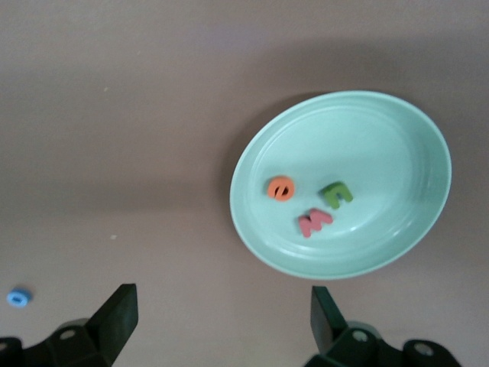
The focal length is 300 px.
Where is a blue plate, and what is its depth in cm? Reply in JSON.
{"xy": [365, 141], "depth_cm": 26.4}
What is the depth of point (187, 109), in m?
0.259
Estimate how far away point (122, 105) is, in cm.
25.8
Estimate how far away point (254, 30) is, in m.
0.228
